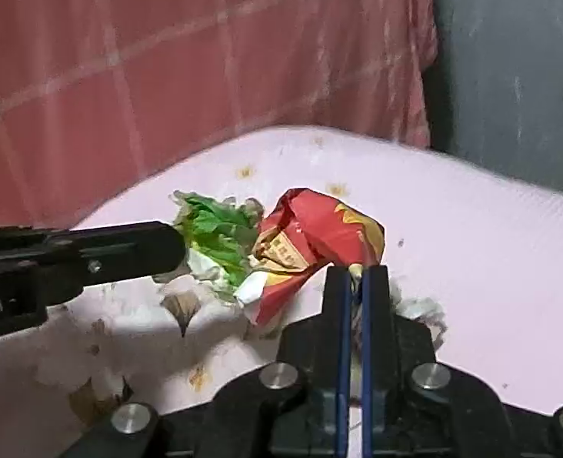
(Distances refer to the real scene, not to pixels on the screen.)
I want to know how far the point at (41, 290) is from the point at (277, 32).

About 34.9 cm.

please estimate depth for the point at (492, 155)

About 65.8 cm.

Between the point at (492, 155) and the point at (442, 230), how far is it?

About 48.7 cm.

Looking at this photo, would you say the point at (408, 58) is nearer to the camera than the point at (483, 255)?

No.

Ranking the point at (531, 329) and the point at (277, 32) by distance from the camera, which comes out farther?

The point at (277, 32).

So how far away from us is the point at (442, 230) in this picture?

About 24.4 cm.

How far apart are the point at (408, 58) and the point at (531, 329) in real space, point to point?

About 43.1 cm.

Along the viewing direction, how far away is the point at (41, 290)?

About 12.4 cm.

